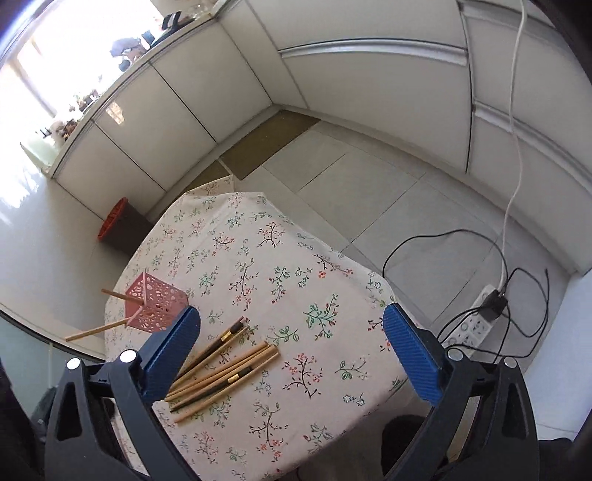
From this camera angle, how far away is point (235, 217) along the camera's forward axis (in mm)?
433

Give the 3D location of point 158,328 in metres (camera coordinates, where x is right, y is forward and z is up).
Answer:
(-0.225, 0.316, -0.141)

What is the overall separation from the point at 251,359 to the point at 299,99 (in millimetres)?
1015

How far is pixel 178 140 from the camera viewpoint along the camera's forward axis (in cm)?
101.9

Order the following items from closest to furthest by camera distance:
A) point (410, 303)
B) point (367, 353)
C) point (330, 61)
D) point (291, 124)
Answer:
point (367, 353) < point (410, 303) < point (330, 61) < point (291, 124)

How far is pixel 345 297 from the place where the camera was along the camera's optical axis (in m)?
0.26

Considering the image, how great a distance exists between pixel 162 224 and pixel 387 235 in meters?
0.60

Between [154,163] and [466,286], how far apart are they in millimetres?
1402

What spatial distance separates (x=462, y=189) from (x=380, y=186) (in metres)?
0.26

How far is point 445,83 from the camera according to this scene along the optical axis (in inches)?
11.60

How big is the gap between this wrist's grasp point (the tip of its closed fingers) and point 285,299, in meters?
0.17

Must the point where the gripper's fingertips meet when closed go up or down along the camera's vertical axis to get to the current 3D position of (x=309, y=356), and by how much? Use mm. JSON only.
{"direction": "down", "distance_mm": 94}

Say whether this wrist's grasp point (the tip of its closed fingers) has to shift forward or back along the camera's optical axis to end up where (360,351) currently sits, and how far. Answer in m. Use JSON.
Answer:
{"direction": "forward", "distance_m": 0.093}

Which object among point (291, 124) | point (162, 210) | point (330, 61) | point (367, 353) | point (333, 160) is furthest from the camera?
point (162, 210)

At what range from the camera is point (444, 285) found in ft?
1.40

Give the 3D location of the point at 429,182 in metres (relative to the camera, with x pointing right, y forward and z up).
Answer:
(0.406, 0.572, 0.183)

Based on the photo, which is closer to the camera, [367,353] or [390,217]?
[367,353]

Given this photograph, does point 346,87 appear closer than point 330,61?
No

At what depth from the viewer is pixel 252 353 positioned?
27.4cm

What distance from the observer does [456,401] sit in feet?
0.13

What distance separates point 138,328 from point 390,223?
0.61m

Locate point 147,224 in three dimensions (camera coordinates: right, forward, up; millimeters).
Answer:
(-759, 1015, 106)

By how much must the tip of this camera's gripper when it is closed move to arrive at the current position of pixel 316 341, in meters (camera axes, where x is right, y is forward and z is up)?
(0.027, 0.121, -0.077)

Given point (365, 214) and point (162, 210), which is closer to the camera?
point (365, 214)

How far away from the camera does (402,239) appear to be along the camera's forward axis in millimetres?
533

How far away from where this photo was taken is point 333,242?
2.040 ft

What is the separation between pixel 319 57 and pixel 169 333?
79.8 cm
